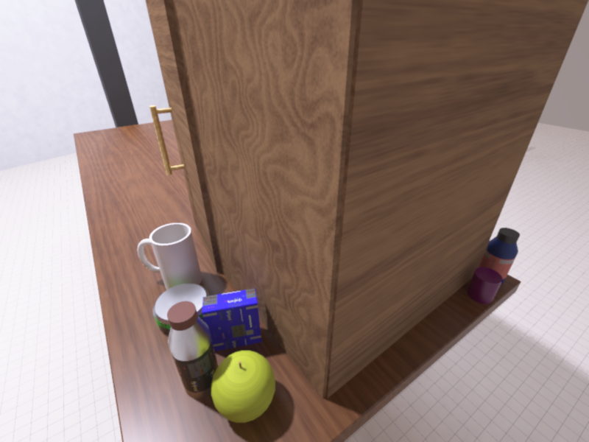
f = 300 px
Prompt: Next, the distance between the cylinder seen at (484, 285) and the mug seen at (173, 255).
(A) 51 cm (B) 72 cm
Response: (A)

Prompt: Any idea how far the spot at pixel (554, 309) is from the spot at pixel (26, 334)?
(A) 983 cm (B) 461 cm (C) 216 cm
Response: (C)

Prompt: Using depth, how far is the spot at pixel (226, 345) from the bottle seen at (191, 349)?
(A) 11 cm (B) 17 cm (C) 25 cm
Response: (A)

Prompt: What's the distance between the spot at pixel (222, 310) and the spot at pixel (76, 401)?
(A) 95 cm (B) 64 cm (C) 28 cm (D) 42 cm
Response: (A)

Prompt: Can you see whether the mug seen at (173, 255) or the bottle seen at (191, 349) is farther from the camera?
(A) the bottle (B) the mug
Response: (B)

